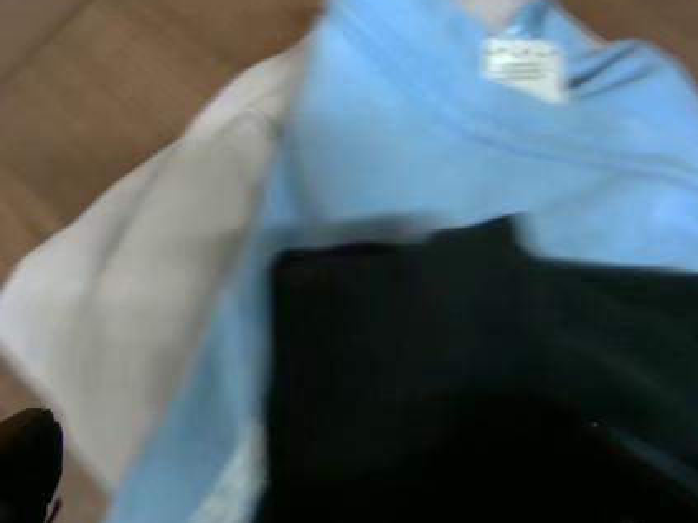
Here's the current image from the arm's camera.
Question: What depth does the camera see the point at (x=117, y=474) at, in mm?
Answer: It's roughly 173 mm from the lens.

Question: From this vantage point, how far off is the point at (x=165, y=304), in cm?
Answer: Roughly 18.1 cm.

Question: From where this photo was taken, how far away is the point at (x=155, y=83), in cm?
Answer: Around 25.4 cm.

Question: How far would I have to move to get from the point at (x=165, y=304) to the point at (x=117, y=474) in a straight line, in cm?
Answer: 5.8 cm

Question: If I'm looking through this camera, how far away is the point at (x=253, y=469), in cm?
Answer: The camera is 15.8 cm from the point at (x=253, y=469).

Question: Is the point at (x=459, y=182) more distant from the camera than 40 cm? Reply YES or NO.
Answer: NO.

